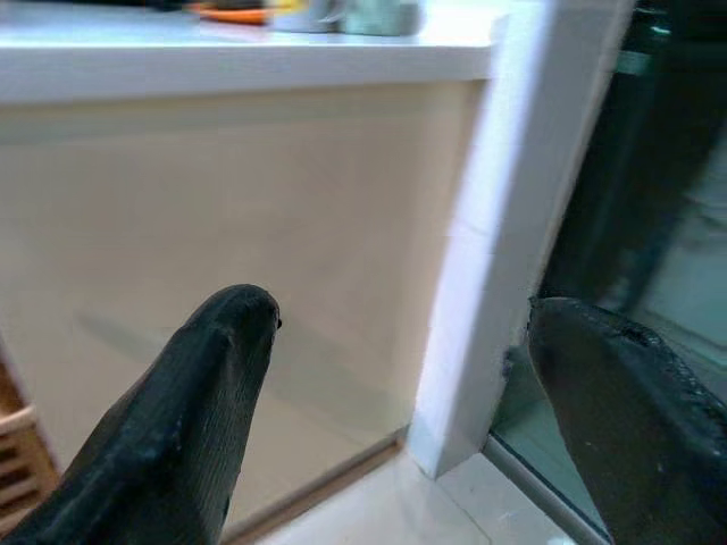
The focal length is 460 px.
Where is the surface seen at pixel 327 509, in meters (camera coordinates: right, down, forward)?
(-0.071, 0.475, 0.901)

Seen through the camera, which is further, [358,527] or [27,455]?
[358,527]

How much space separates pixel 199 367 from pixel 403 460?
103.7cm

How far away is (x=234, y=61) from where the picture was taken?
41.7 cm

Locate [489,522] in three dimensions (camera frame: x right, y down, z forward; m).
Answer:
(0.249, 0.516, 0.926)

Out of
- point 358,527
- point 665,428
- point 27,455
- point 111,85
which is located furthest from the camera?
point 358,527

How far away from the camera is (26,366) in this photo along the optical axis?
1.494ft

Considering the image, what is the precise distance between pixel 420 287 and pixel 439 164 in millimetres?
215

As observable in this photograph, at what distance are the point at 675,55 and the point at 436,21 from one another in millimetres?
421

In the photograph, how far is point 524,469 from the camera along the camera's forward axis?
3.362 ft

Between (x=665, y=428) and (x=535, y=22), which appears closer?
(x=665, y=428)

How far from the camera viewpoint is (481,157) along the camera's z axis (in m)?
0.681

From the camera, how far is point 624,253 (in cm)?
100.6

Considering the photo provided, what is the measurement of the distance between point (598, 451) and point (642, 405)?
0.016 metres

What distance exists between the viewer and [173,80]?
396mm

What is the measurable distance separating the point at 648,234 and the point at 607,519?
1087 mm

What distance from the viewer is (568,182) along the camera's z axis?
724 millimetres

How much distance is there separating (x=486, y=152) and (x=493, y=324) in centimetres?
30.0

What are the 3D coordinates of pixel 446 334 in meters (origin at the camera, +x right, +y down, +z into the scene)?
(0.152, 0.127, 0.857)

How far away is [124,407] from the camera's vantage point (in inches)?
2.47

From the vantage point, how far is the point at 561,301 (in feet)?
0.304

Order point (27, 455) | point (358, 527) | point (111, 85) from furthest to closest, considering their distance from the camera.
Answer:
1. point (358, 527)
2. point (27, 455)
3. point (111, 85)

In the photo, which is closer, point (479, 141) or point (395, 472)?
point (479, 141)
